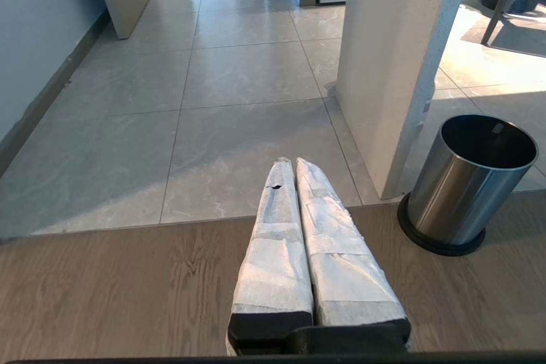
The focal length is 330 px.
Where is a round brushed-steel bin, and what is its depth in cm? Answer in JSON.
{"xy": [483, 153], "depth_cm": 82.0}
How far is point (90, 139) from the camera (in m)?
1.275
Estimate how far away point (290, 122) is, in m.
1.304
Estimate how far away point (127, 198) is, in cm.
104.7
